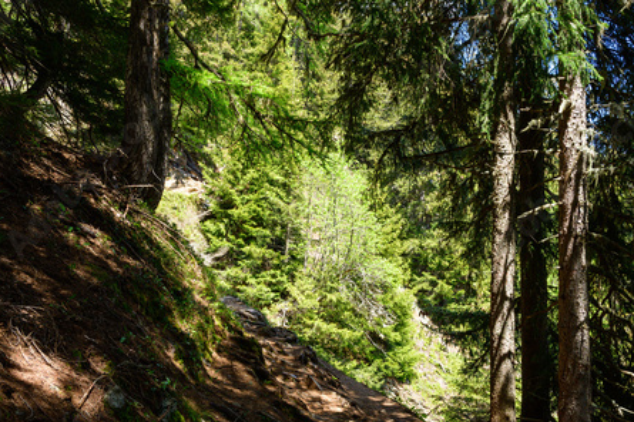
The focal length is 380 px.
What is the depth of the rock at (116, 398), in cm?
297.8
